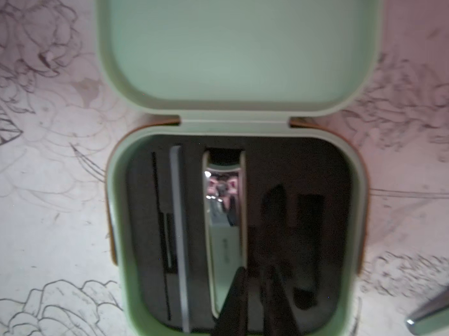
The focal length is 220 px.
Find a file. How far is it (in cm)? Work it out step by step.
Position in the image: (180, 234)
Edge pixels: (174, 146), (187, 333)
Apparent size = sqrt((187 - 174)^2 + (333 - 146)^2) = 187 px
Physical size: about 8.9 cm
Depth = focal length * physical size / apparent size = 220 * 8.9 / 187 = 10.5 cm
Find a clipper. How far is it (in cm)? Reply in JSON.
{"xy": [225, 234], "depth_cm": 9.6}
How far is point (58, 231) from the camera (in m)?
0.12
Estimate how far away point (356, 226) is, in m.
0.10
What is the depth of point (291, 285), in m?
0.10
